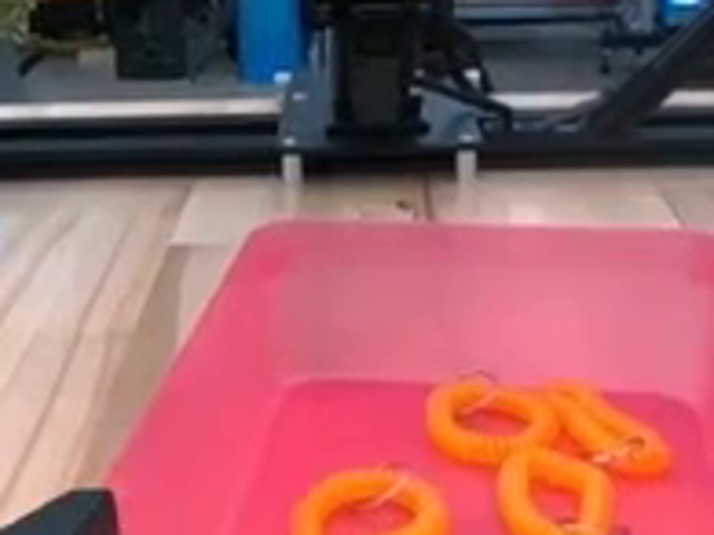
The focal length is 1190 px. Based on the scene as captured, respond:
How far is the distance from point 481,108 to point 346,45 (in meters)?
0.097

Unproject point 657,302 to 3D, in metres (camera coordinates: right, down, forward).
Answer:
(0.119, 0.014, 0.467)

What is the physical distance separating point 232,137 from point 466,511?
43.4cm

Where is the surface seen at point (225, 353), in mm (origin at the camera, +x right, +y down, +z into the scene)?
(-46, 31, 417)

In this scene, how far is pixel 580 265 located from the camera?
0.469 metres

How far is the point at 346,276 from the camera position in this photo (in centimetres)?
48.5

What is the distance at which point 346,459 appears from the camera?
438 millimetres

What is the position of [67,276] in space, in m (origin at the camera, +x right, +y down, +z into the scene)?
(-0.149, 0.005, 0.616)

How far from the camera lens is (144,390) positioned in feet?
1.628

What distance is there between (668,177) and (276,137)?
0.252m

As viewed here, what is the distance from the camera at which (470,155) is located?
0.742 metres

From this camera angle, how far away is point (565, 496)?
406 millimetres

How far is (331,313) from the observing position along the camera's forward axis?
49.0 centimetres

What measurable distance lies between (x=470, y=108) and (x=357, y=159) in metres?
0.082

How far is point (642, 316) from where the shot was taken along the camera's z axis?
0.470 m

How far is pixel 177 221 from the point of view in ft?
2.260

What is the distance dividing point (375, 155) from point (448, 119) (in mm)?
54
